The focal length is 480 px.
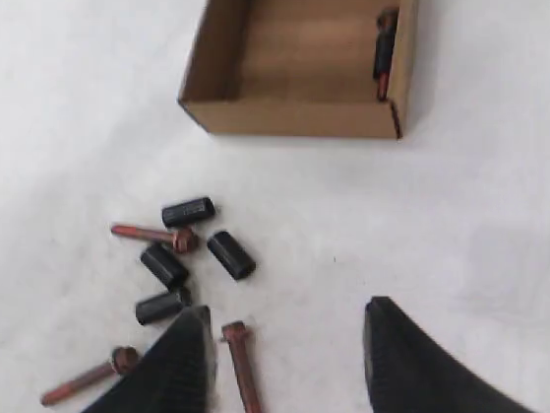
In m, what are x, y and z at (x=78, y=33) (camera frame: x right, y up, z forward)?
(-0.184, 0.162, 0.453)

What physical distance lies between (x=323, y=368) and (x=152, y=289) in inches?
4.95

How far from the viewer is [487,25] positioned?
33.0 cm

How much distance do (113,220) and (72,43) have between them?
198 millimetres

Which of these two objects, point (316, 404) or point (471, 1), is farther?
point (471, 1)

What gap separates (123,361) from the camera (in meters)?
0.301

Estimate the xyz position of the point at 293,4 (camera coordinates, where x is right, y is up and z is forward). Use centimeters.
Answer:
(1.5, 16.4, 39.0)

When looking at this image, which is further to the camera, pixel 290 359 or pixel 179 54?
pixel 179 54

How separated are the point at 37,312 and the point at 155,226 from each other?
102 millimetres

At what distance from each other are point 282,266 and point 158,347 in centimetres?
21.3

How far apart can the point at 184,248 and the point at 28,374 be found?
135mm

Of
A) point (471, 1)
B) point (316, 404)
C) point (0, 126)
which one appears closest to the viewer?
point (316, 404)

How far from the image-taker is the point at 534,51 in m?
0.312

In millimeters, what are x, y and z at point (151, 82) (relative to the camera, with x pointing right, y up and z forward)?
(-103, 103, 402)

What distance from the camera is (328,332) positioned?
0.285 metres

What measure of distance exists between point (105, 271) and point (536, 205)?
0.919ft

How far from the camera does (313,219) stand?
1.026 feet

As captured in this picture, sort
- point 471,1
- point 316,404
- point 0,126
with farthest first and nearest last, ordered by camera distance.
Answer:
point 0,126 → point 471,1 → point 316,404

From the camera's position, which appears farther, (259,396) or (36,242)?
(36,242)

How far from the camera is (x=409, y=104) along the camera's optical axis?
0.323 metres

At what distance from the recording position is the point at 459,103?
31.3 cm

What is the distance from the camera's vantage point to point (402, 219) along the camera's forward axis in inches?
11.65

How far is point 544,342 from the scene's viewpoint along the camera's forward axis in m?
0.252
